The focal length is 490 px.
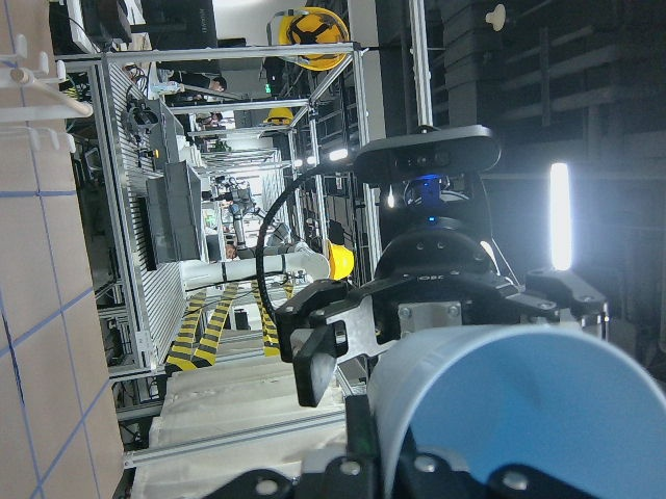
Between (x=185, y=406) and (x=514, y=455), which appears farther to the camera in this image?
(x=185, y=406)

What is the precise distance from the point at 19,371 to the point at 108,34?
4.894ft

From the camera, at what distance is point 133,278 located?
177.5 cm

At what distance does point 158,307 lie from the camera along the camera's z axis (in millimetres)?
2072

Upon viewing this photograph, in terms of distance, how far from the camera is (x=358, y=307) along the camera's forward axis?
0.812 feet

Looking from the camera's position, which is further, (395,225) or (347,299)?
(395,225)

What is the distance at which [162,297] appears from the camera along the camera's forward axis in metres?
2.209

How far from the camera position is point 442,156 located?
11.42 inches

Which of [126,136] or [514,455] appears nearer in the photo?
[514,455]

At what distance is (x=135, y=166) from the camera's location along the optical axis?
1.941 metres

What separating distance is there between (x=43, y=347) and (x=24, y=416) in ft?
0.459

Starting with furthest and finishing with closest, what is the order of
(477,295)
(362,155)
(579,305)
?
1. (362,155)
2. (477,295)
3. (579,305)

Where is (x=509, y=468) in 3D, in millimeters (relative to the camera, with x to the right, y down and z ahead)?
(38, 49, 109)

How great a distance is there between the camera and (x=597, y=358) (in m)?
0.162

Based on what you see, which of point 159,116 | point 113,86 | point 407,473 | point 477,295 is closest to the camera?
point 407,473

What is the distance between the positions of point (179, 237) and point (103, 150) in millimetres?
461

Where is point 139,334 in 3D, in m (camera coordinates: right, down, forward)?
(-0.752, 0.317, 1.817)

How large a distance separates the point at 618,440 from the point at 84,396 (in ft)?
3.668

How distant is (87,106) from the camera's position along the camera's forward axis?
2.320ft

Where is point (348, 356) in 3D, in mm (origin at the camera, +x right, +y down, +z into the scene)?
(3, 54, 244)

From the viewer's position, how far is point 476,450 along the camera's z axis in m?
0.192

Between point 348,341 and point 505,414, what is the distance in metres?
0.085

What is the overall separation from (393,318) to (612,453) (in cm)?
11.5
